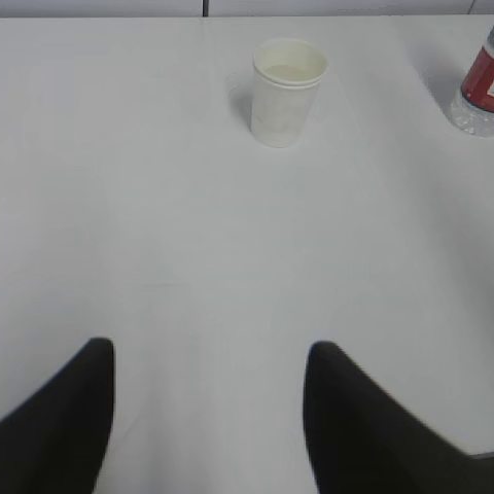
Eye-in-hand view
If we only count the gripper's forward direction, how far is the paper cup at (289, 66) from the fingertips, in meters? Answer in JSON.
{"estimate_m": 0.428}
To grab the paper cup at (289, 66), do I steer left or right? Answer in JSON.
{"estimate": "right"}
